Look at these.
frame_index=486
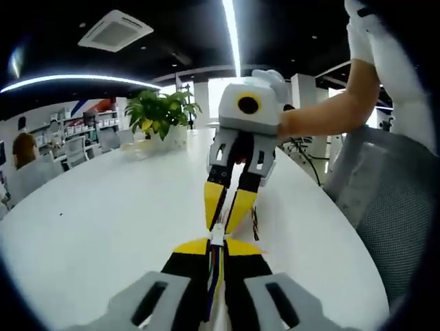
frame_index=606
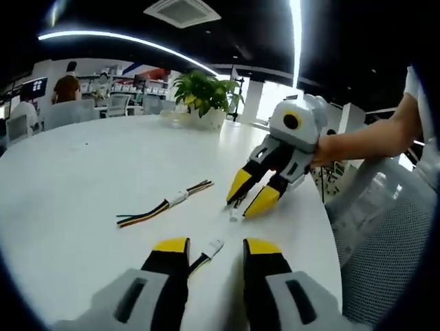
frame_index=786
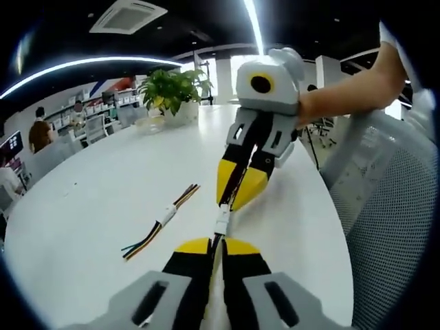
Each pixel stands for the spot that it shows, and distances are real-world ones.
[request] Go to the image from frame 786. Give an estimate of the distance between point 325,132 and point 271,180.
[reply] 13.4 ft
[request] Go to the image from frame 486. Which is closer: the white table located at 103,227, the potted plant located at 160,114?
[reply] The white table
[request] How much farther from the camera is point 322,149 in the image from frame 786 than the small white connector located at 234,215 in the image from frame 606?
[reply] 7.2 ft
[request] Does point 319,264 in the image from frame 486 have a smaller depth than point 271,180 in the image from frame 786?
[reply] Yes
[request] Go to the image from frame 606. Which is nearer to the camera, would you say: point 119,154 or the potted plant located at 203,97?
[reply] Point 119,154
